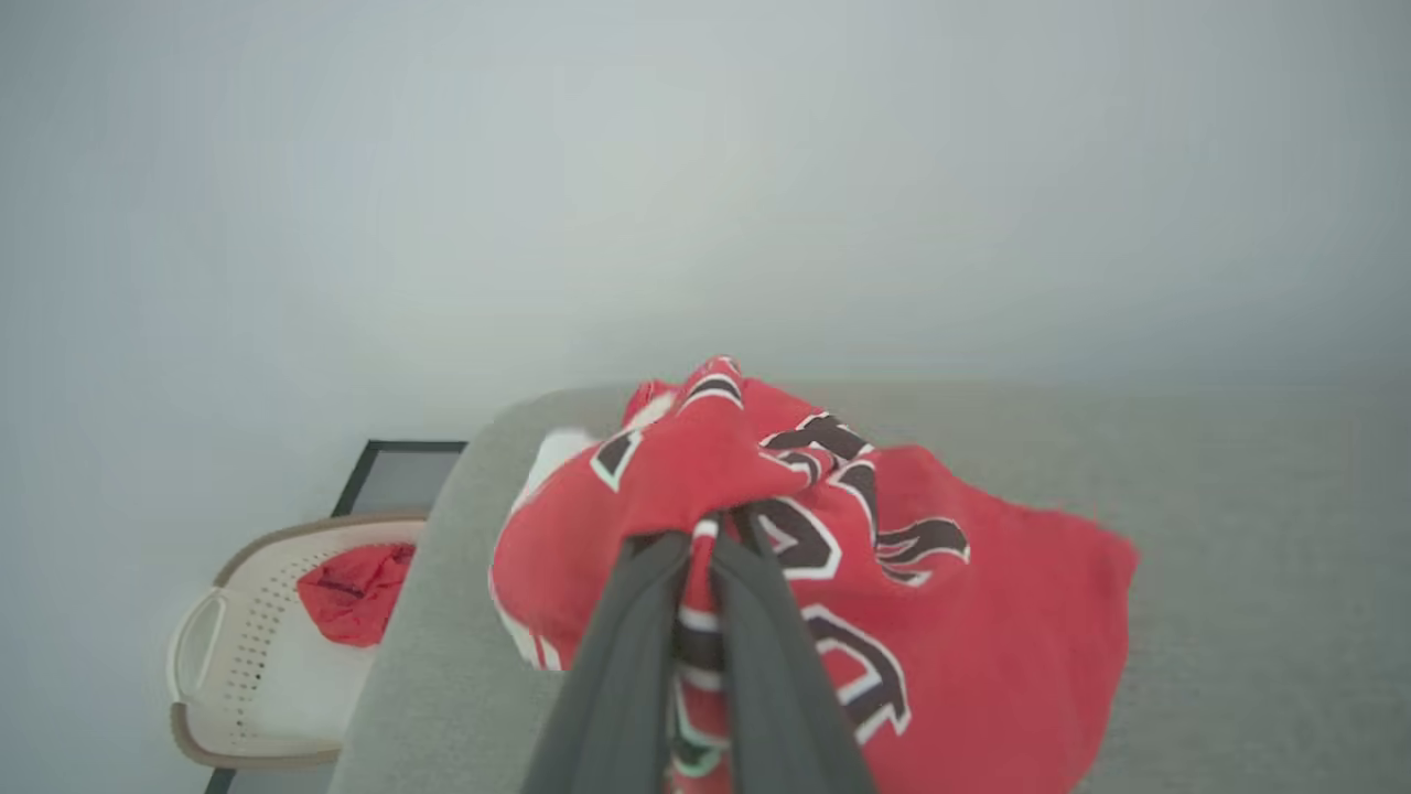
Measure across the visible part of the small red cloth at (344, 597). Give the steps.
Real size ≈ 10.3 cm
Opposite edges: (329, 639), (363, 546)
Size in pixels = √((363 - 329)² + (639 - 546)²) = 99 px
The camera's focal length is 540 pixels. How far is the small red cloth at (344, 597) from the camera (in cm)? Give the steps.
Depth = focal length × real size / size in pixels = 540 × 10.3 / 99 = 56.2 cm
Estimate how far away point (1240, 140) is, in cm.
34.8
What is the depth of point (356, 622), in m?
0.556
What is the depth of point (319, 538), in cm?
58.8
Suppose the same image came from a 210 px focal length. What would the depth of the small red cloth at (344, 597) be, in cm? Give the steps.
Depth = focal length × real size / size in pixels = 210 × 10.3 / 99 = 21.8 cm
